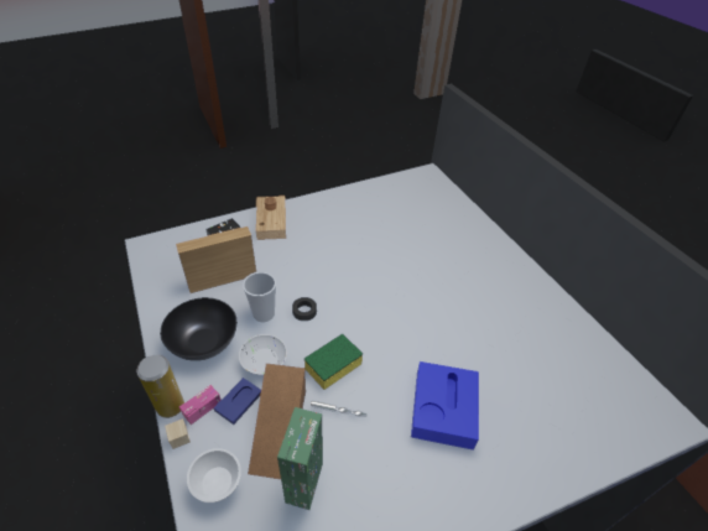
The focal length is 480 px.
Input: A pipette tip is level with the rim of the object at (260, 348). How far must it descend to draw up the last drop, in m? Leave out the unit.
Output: 0.02
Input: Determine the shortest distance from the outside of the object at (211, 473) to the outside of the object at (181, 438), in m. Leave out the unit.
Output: 0.05
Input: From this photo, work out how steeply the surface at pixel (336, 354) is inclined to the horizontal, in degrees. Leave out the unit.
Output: 0
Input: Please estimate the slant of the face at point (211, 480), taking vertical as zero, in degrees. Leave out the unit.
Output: 89
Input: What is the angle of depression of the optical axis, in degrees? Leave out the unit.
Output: 44
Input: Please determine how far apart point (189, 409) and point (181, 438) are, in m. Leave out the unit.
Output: 0.05
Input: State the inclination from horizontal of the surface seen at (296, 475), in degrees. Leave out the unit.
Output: 90
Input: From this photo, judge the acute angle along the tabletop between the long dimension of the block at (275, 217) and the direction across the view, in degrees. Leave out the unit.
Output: 84
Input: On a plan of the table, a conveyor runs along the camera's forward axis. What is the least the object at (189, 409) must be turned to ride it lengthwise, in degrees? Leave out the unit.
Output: 41
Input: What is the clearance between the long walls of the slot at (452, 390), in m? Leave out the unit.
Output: 0.02
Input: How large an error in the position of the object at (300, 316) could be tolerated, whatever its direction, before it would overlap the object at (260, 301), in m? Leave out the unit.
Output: 0.04
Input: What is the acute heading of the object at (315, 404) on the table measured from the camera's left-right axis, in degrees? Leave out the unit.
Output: 11
